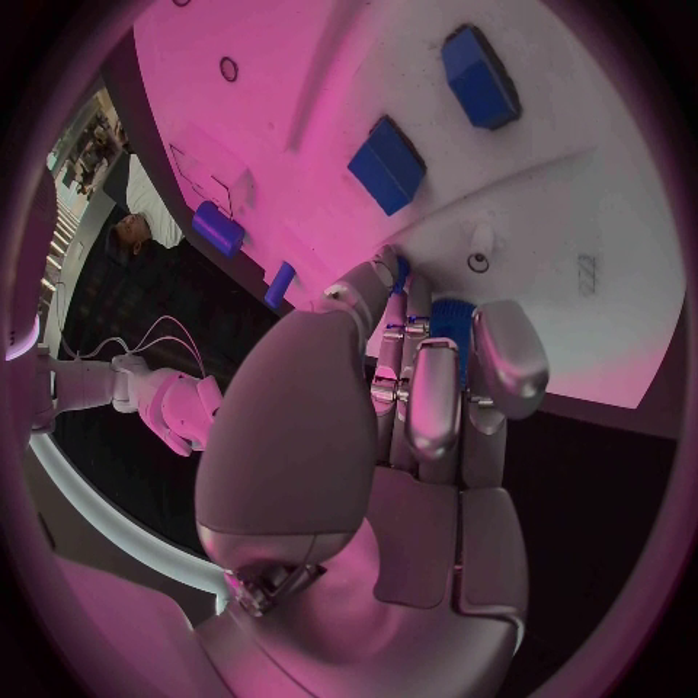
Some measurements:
the spot at (358, 207) z-depth: 92 mm
range to the spot at (182, 269): 801 mm
the spot at (403, 265) depth estimate: 114 mm
the spot at (498, 277) distance from viewpoint: 81 mm
camera range to the spot at (237, 327): 1041 mm
